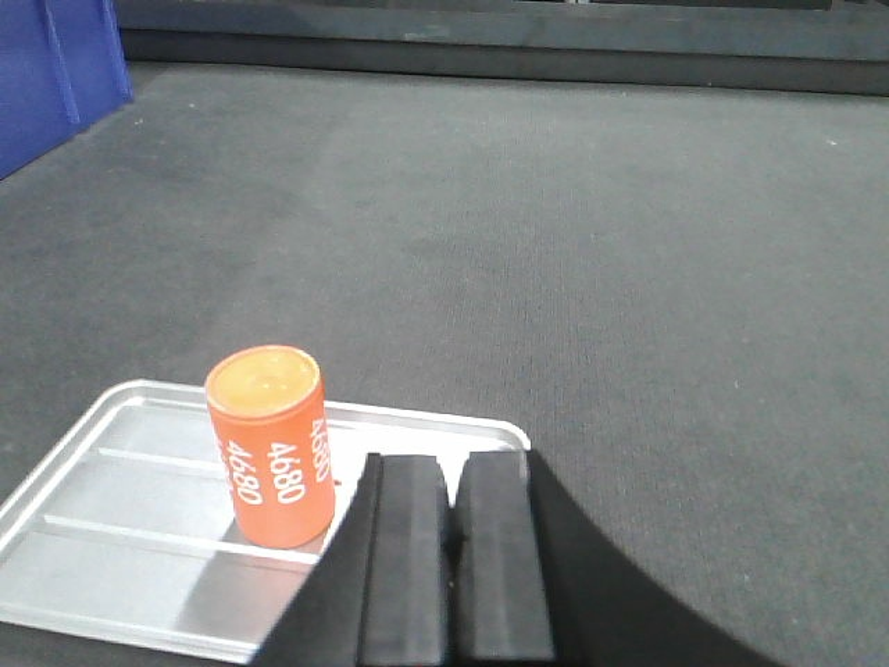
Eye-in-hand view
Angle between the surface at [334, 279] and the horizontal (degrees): 0
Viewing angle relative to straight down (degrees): 52
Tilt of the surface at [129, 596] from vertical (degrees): 88
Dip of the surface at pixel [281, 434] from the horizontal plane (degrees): 88
